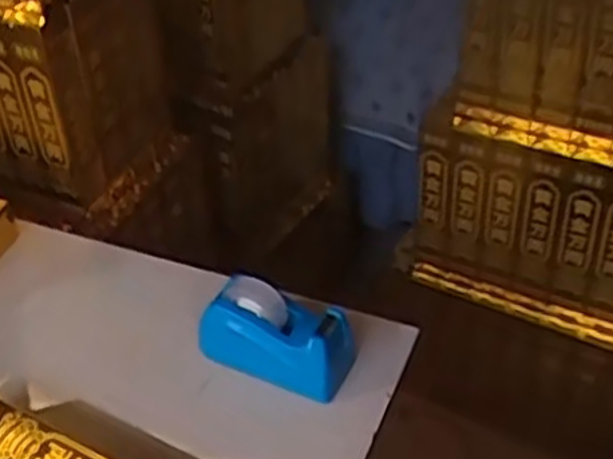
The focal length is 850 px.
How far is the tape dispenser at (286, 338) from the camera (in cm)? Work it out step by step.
Edge pixels: (205, 308), (352, 365)
True size ≈ 12.1 cm
Size in pixels = √((352 - 205)² + (365 - 308)²) = 158 px
Distance = focal length × true size / size in pixels = 850 × 12.1 / 158 = 65.1 cm
